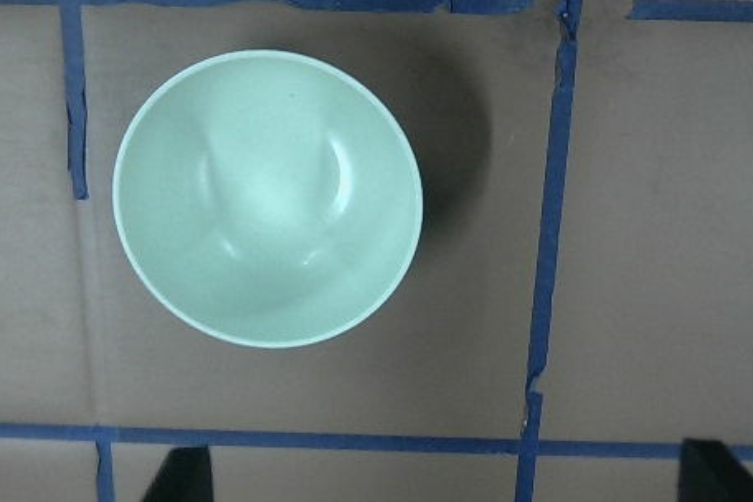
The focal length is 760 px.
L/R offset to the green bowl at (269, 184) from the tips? left by 70 millimetres
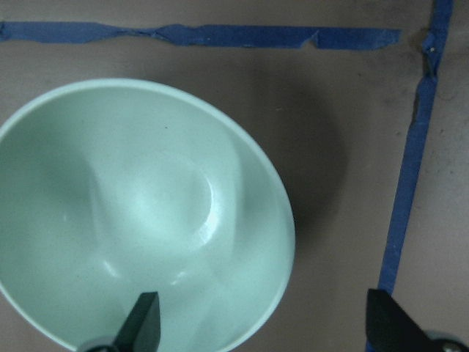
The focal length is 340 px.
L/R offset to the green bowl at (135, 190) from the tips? left by 67 millimetres
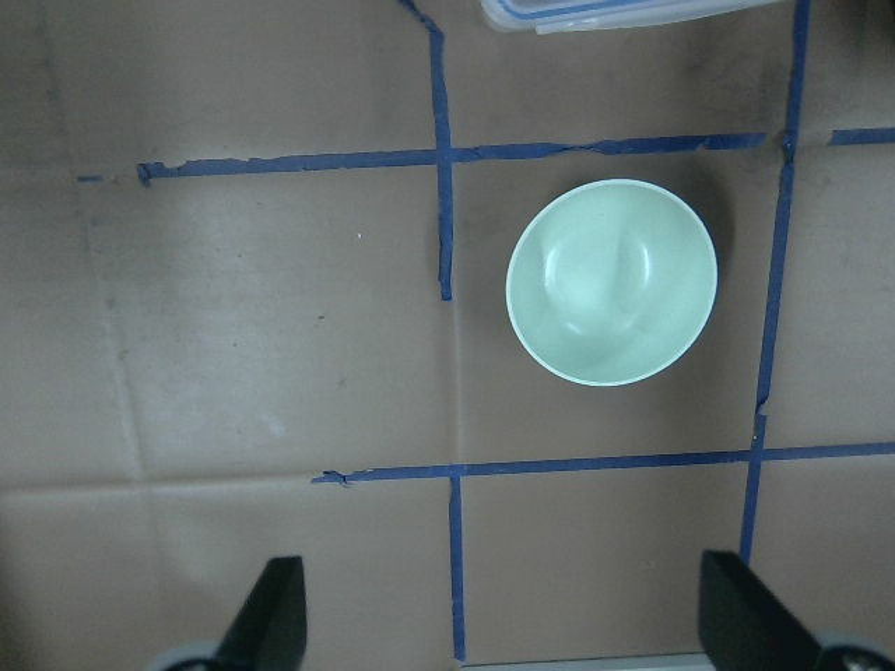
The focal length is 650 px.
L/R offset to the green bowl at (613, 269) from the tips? right by 102 millimetres
